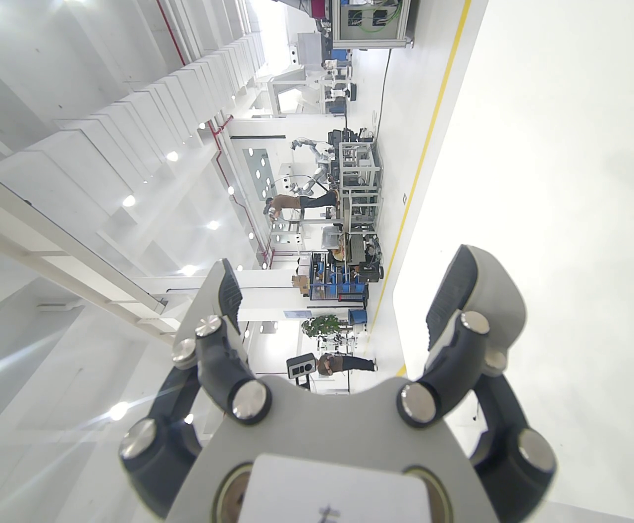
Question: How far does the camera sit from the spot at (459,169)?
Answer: 1.5 ft

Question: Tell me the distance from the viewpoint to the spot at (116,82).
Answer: 10.2 ft

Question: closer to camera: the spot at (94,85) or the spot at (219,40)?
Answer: the spot at (94,85)

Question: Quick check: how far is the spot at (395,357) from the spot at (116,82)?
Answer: 18.7 ft

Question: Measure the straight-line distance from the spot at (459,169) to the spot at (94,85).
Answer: 15.0 ft

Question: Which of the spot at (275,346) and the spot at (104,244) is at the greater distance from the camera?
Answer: the spot at (275,346)

